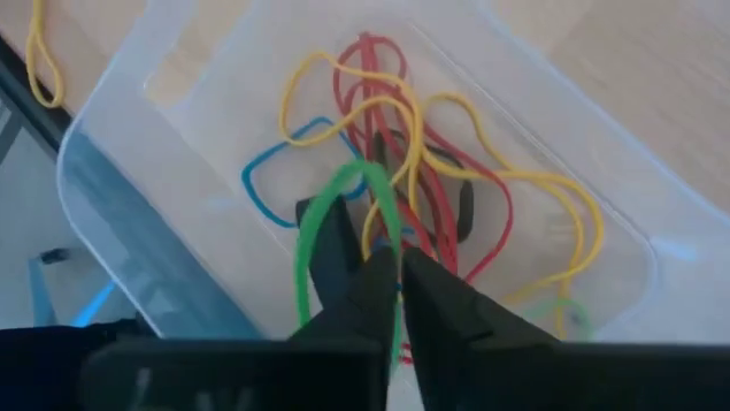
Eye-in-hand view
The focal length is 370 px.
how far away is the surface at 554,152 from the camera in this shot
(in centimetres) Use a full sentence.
From the lens, the surface at 554,152 is about 15.0 cm away.
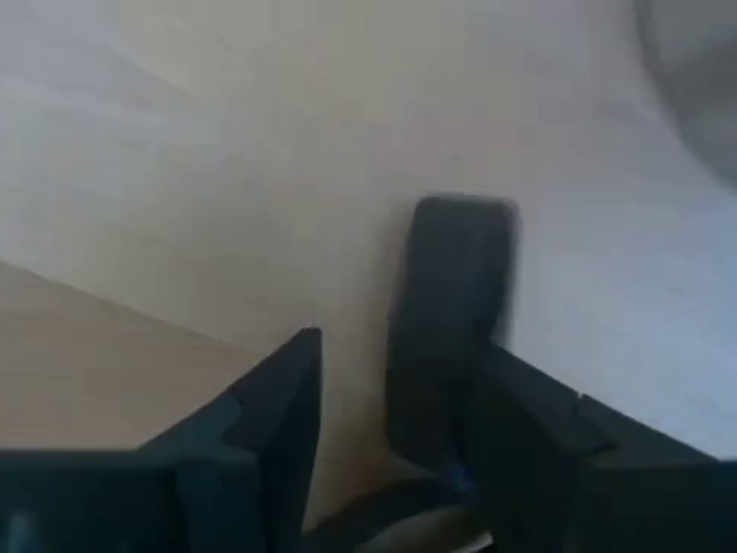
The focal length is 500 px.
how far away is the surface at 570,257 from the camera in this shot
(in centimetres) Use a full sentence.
From the lens, the surface at 570,257 is about 12.6 cm away.
